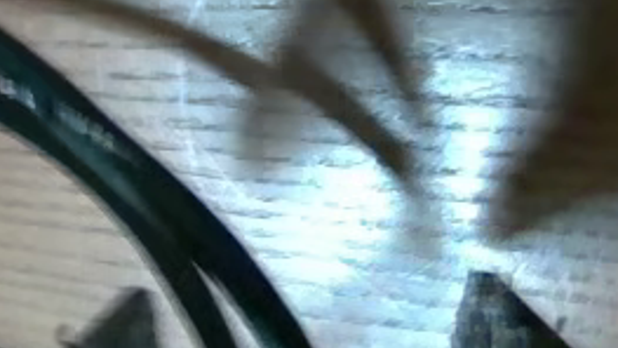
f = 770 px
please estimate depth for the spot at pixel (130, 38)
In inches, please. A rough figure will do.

Looks like 4 inches.

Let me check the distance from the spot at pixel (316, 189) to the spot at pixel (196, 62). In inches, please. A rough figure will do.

Estimated: 1 inch.

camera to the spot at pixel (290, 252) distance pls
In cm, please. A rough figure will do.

That's 12 centimeters.

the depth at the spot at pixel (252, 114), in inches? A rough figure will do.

It's 4 inches away.

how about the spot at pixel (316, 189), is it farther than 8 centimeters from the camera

Yep

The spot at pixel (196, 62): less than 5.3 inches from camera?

Yep

